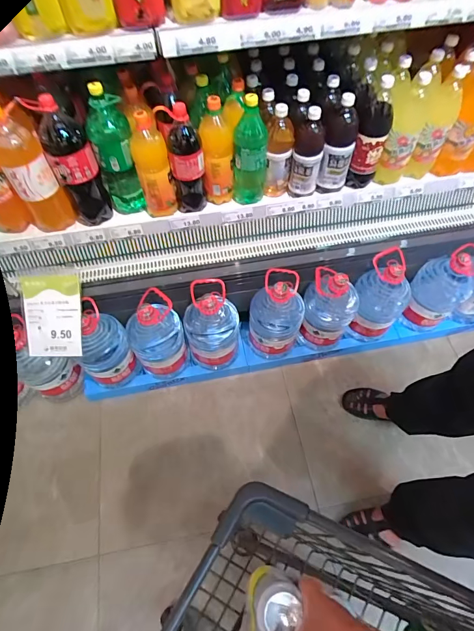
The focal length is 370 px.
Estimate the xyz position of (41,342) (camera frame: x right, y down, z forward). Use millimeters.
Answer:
(-480, 66, 901)

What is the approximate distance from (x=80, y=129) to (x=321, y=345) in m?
0.87

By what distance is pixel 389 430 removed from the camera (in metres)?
1.10

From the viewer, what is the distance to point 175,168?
89.3 cm

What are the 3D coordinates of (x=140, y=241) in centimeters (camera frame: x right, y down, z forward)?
(-26.9, -20.6, 102.5)

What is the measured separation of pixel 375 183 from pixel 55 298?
2.966ft

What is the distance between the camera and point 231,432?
108.6cm

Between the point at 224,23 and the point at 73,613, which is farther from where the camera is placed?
the point at 73,613

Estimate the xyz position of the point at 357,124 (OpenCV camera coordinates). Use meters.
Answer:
(0.296, -0.469, 0.902)

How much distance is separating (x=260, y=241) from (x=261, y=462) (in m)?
0.63

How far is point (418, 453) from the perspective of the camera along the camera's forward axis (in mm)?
1056

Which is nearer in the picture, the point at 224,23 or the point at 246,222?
the point at 224,23

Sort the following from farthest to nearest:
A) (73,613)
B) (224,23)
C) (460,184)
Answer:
(460,184), (73,613), (224,23)

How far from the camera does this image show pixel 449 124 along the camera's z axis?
0.93 metres

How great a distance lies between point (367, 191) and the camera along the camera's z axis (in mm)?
1044

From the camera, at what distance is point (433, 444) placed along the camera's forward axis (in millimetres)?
1056

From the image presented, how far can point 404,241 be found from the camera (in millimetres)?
1035

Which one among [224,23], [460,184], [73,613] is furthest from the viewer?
[460,184]

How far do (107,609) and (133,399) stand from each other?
505 millimetres

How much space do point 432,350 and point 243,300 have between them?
66.0 cm

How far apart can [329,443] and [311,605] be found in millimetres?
664

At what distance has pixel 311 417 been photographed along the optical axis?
1.09m

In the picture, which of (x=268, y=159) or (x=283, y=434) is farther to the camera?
(x=283, y=434)
